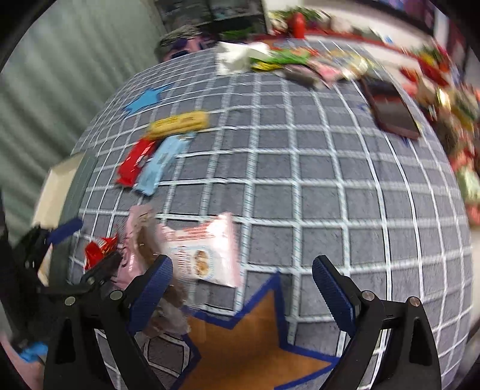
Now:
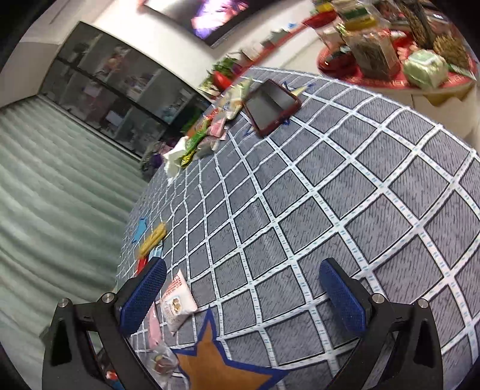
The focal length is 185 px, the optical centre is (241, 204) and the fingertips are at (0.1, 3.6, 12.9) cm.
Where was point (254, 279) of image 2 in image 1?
[352, 267]
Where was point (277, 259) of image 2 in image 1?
[378, 259]
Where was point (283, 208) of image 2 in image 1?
[394, 217]
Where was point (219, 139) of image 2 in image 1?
[323, 82]
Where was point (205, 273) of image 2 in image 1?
[283, 224]
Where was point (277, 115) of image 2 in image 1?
[404, 128]
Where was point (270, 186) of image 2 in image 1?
[390, 190]
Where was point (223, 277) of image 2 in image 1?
[313, 244]
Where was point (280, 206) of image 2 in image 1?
[393, 214]
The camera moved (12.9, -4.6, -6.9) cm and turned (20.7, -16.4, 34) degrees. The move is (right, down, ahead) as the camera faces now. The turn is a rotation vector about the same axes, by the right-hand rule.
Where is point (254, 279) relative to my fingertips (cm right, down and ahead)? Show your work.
Same point in image 1: (352, 267)
Lens distortion: too large to triangulate
Depth ≈ 14.4 cm
Right of the camera ≈ 1.1 cm
Down from the camera ≈ 6.2 cm
From the fingertips = (right, down, depth) − fingertips = (1.1, 6.2, 14.4) − (0.1, 3.6, 12.9) = (1.0, 2.6, 1.5) cm
If I closed now, would that point be between the fingertips? no
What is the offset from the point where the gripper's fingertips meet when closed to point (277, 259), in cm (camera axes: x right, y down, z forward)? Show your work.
Same point in image 1: (378, 259)
Lens distortion: too large to triangulate
Depth ≈ 13.9 cm
Right of the camera ≈ 2.8 cm
Down from the camera ≈ 4.3 cm
From the fingertips = (right, down, depth) − fingertips = (2.8, 4.3, 13.9) − (0.1, 3.6, 12.9) = (2.7, 0.7, 1.0) cm
If I closed now, would that point be between the fingertips? maybe
